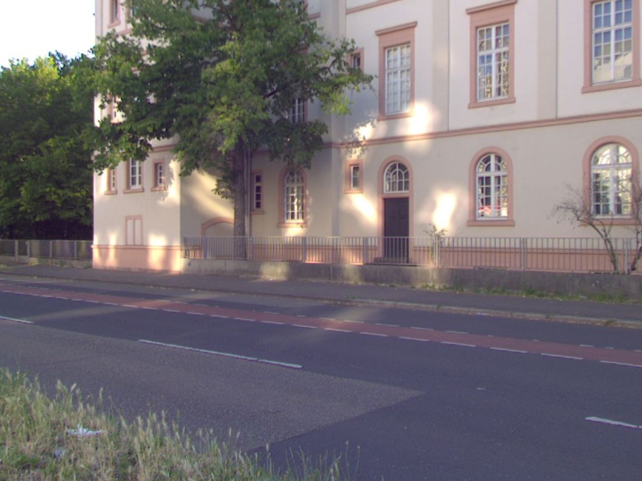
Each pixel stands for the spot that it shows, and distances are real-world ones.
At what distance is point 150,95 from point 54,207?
14963mm

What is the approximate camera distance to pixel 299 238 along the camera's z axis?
1029 inches

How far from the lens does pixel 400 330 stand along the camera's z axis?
37.7ft

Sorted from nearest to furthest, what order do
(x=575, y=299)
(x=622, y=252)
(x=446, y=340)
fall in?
1. (x=446, y=340)
2. (x=575, y=299)
3. (x=622, y=252)

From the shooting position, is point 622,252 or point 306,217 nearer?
point 622,252

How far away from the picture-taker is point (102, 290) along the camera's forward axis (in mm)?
20264

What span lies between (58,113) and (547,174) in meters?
24.8

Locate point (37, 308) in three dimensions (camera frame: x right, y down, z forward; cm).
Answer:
(-598, 140, 1375)

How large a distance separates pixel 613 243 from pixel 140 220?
1709cm

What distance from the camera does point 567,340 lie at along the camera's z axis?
10564 mm

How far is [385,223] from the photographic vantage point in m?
24.4

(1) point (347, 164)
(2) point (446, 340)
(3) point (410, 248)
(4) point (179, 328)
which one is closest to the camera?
(2) point (446, 340)

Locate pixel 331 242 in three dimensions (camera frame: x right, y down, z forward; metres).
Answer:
(0.34, 0.05, 25.23)

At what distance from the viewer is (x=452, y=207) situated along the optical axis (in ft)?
74.2

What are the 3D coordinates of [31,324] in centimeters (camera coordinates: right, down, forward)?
(-502, 142, 1131)

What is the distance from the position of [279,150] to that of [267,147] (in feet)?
15.8

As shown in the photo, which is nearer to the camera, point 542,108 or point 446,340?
point 446,340

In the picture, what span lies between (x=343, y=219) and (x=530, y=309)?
11.7m

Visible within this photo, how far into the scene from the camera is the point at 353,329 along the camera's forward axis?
11.2 meters

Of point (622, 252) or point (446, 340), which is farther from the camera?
point (622, 252)

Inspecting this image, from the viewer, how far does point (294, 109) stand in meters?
26.5

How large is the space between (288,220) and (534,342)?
1755cm

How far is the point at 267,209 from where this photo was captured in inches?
1068
